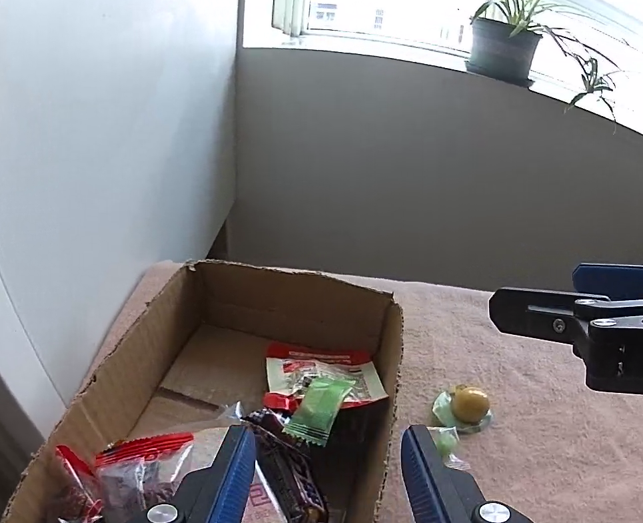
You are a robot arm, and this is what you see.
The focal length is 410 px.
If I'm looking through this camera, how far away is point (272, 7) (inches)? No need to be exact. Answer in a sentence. Point (272, 7) is at a depth of 46 in.
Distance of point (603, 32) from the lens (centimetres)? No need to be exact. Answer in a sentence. Point (603, 32) appears at a camera distance of 117 cm.
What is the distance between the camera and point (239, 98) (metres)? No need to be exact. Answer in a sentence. Measured from the camera, point (239, 98) is 0.73 m away.
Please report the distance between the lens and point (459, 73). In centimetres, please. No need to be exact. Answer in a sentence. Seen from the camera, point (459, 73) lies at a depth of 68 cm.
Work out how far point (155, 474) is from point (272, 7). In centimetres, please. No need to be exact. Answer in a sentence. As the crow flies, point (155, 474) to point (272, 7) is 140 cm.
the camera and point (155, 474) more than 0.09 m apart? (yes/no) yes
